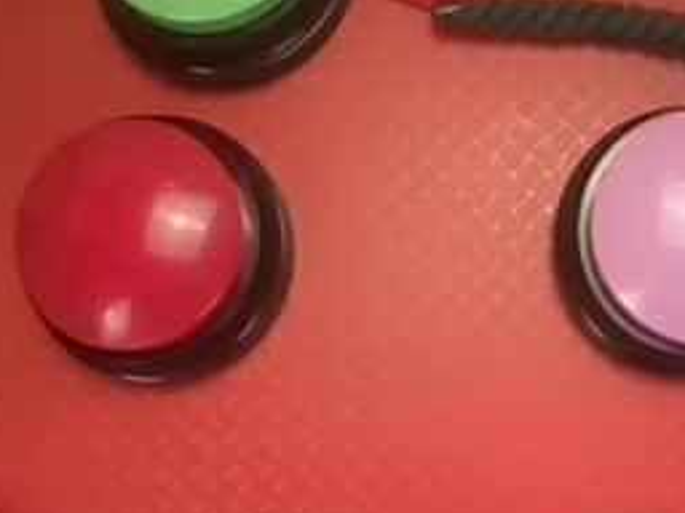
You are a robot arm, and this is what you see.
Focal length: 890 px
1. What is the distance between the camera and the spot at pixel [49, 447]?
Looks like 30.4cm.
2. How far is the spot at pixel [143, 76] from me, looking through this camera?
I'd say 32.4cm.
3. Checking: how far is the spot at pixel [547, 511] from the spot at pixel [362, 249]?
~10.5cm
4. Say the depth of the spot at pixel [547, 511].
Somewhere near 27.2cm.
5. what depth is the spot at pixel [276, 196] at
Close to 29.7cm.
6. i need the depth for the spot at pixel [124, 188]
Around 27.7cm.
